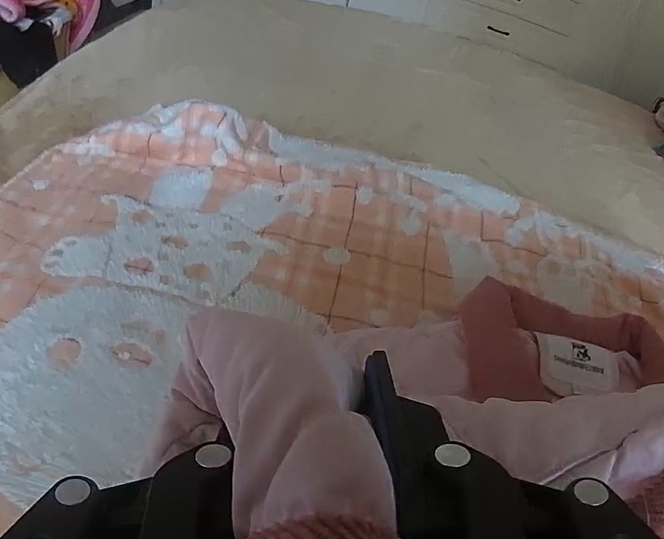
Operator: Which object lies further away from the lens, the point at (x=335, y=385) or the pink jacket @ (x=550, y=432)?
Robot: the pink jacket @ (x=550, y=432)
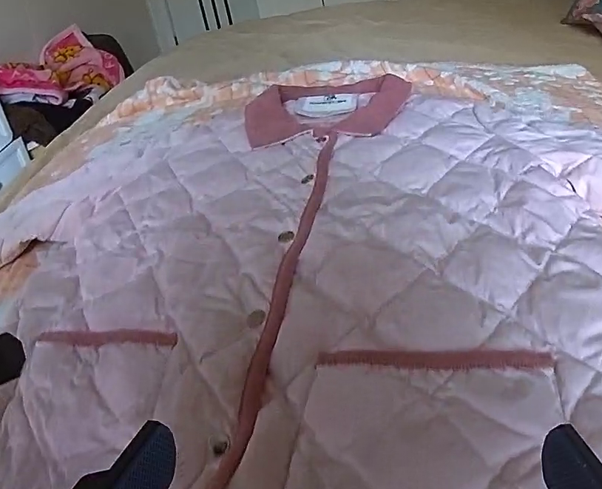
Operator: Which object lies further away from the lens, the pink quilted jacket @ (x=362, y=276) or the beige bed @ (x=436, y=32)?
Robot: the beige bed
